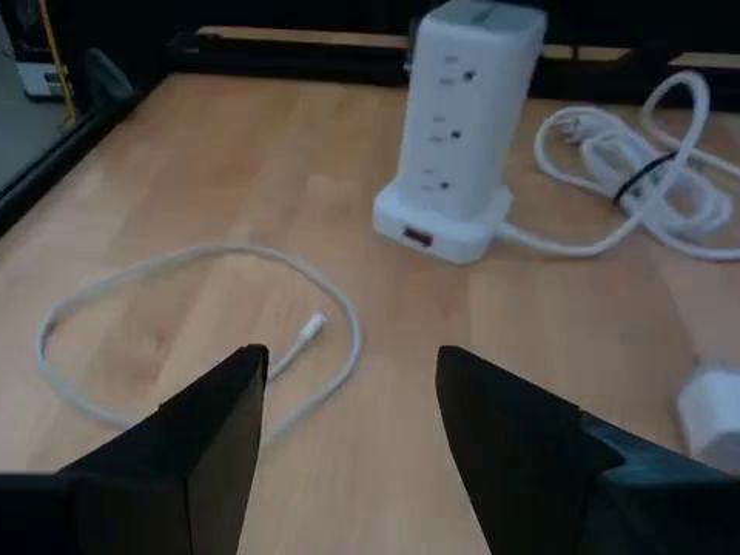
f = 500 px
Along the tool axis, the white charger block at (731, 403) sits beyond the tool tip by 10 cm.
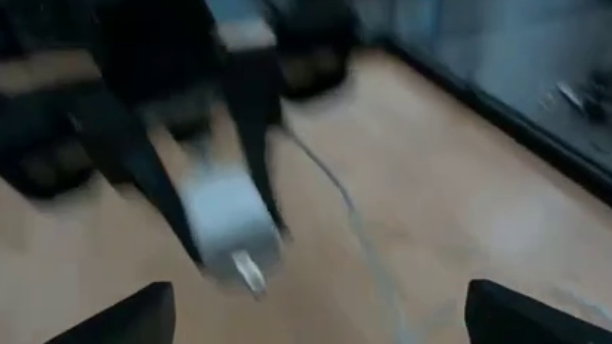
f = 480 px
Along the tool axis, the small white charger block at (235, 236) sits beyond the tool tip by 8 cm.
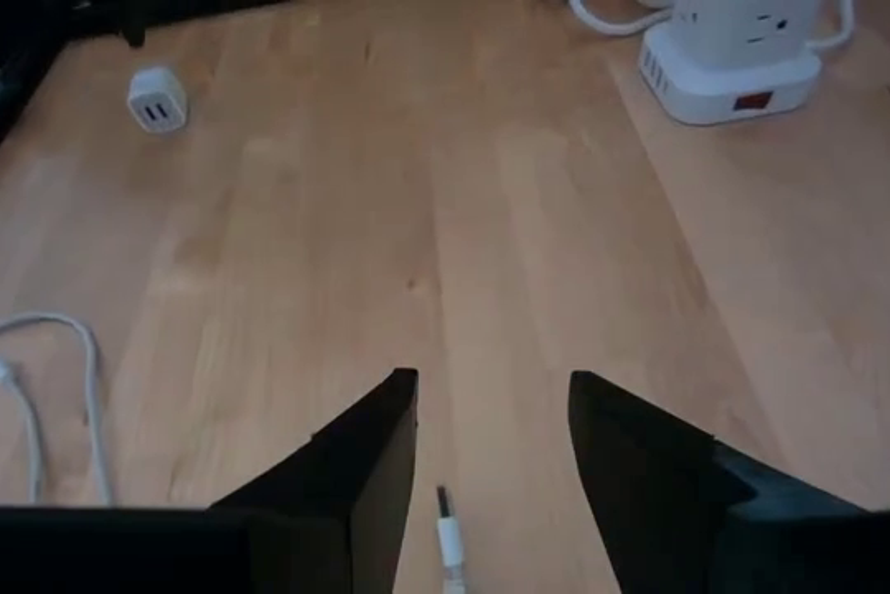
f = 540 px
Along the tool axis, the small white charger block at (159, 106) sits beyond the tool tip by 31 cm.
